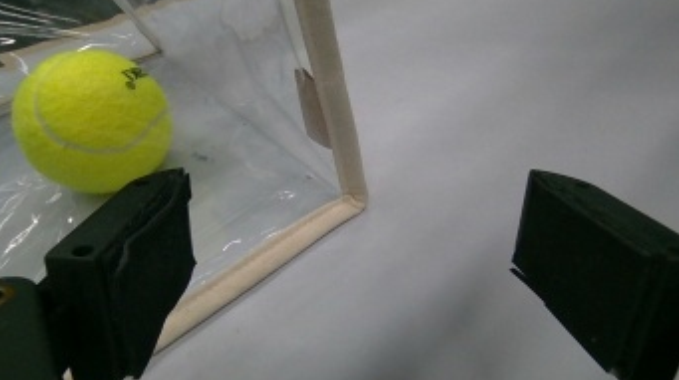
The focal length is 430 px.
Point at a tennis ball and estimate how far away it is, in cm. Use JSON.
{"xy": [90, 120], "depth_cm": 17.6}
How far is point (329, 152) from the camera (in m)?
0.182
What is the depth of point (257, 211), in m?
0.192
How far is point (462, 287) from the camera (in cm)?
15.1
